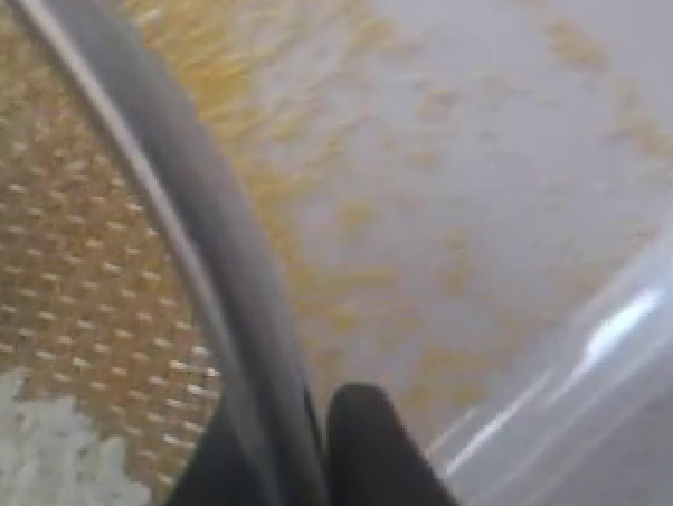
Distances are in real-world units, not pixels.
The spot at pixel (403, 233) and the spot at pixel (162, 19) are 0.05 m apart.
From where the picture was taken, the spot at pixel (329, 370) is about 0.19 m away.
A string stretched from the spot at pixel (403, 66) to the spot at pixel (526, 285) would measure 0.04 m.
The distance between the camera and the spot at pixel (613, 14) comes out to 0.18 m.
